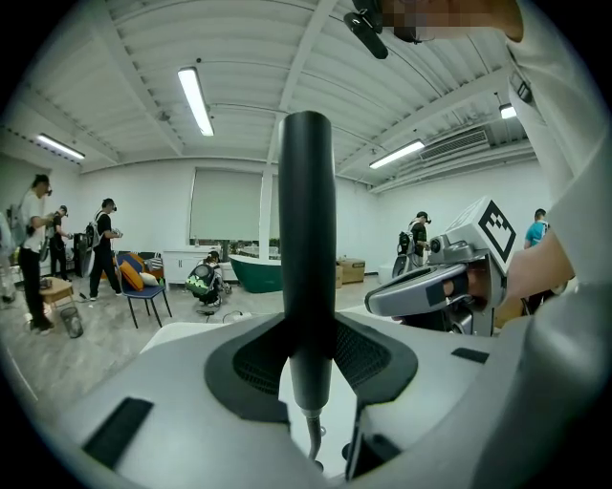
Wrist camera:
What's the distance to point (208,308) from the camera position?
Somewhere near 166.9 cm.
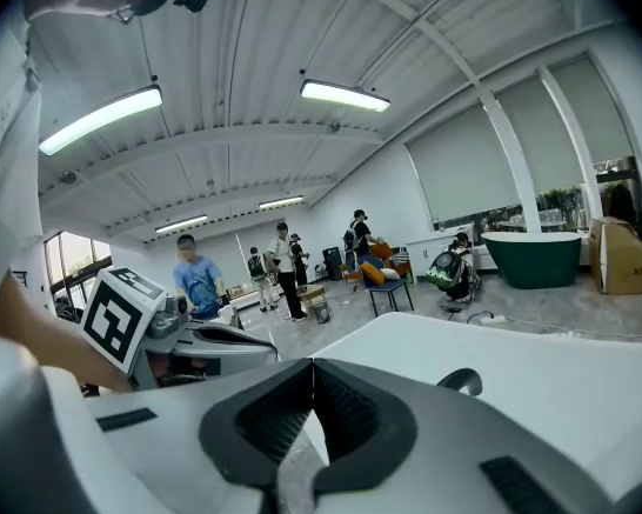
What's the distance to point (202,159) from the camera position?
Somewhere near 214.4 cm.
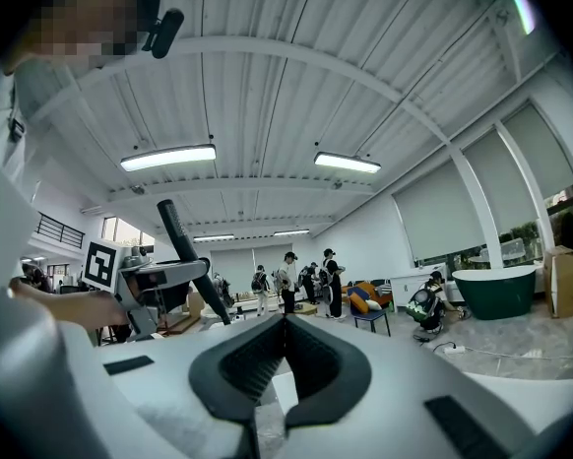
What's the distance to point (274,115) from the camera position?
Somewhere near 145.3 cm.
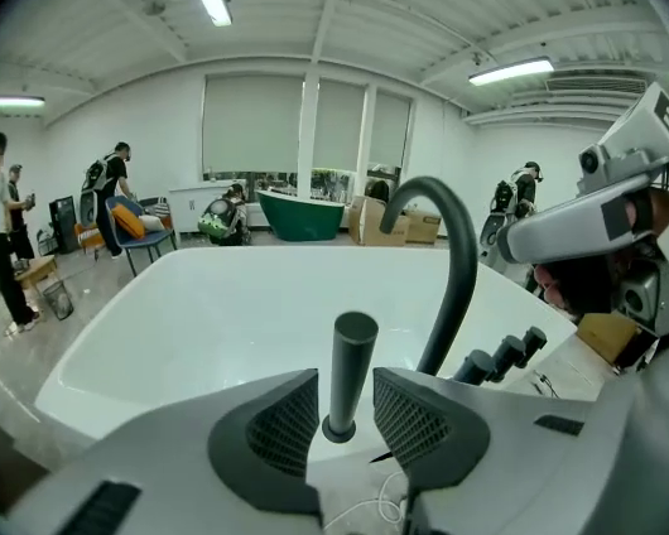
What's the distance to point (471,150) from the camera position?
Somewhere near 303.6 cm.
